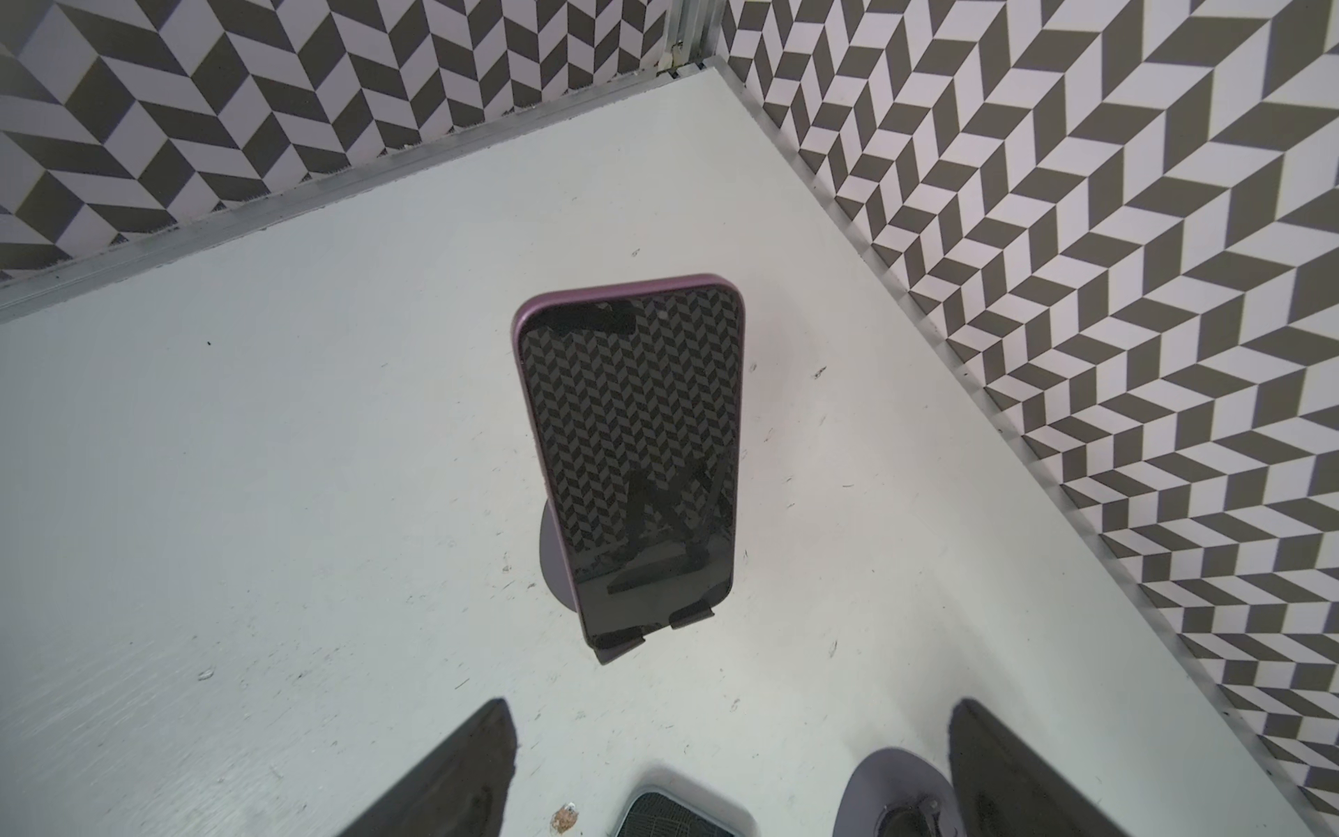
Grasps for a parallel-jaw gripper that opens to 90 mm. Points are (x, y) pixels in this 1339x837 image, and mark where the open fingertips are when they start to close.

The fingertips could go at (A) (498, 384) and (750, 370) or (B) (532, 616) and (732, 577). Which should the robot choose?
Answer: A

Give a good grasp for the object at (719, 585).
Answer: [[504, 419], [746, 365]]

